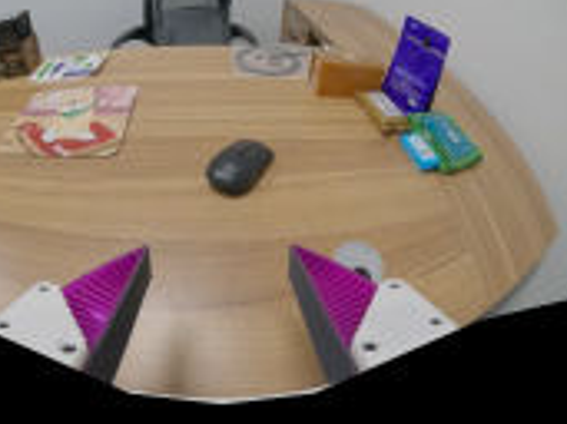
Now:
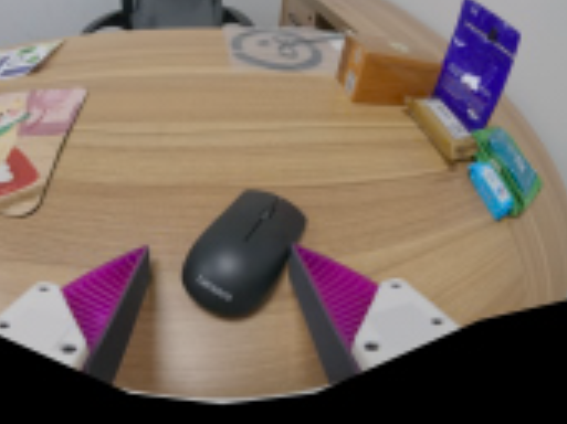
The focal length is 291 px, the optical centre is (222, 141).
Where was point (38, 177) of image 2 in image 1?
[116, 135]
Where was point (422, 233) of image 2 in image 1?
[351, 169]
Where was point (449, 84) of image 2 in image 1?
[394, 81]
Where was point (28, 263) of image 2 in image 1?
[114, 178]
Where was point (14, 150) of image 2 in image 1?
[94, 122]
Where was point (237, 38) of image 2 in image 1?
[239, 53]
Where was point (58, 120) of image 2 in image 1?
[122, 105]
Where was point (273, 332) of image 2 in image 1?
[253, 205]
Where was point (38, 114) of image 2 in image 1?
[106, 101]
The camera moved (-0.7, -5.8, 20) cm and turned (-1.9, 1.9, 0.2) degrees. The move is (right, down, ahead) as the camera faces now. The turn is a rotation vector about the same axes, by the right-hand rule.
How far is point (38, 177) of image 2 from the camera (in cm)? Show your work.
Same point in image 1: (116, 135)
Lens distortion: too large to triangulate
Depth ≈ 24.1 cm
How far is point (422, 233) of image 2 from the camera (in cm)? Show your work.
Same point in image 1: (351, 169)
Lens distortion: too large to triangulate
Depth ≈ 21.3 cm
